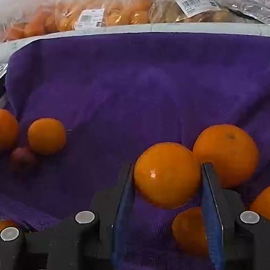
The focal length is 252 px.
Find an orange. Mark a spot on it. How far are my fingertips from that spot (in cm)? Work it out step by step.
Where the fingertips would meet: at (168, 174), depth ≈ 12.9 cm
Orange: at (167, 174), depth ≈ 10.3 cm
Ahead = object depth - fingertip depth = 10.3 - 12.9 = -2.6 cm
Right of the fingertips ≈ 0.0 cm
Down from the fingertips ≈ -0.8 cm
Total distance = √(ahead² + right² + down²) = √((-2.6)² + 0.0² + (-0.8)²) = 2.7 cm
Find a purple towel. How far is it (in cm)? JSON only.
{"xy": [162, 81], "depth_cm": 23.9}
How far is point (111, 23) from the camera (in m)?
0.33
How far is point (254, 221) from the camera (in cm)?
7.4
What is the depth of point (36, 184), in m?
0.17
